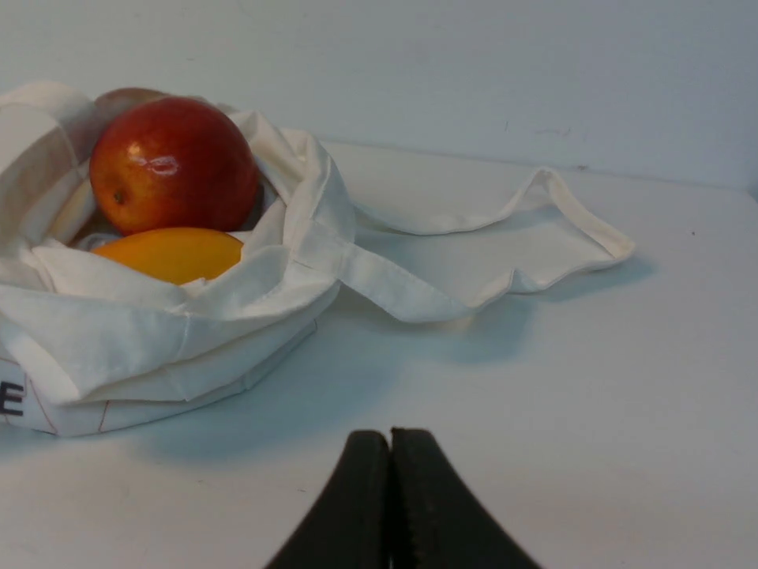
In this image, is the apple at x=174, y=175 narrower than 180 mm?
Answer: yes
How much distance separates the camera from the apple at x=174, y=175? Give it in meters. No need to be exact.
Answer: Its depth is about 0.35 m.
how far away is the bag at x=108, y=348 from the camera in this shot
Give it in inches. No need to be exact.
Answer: 10 in from the camera.
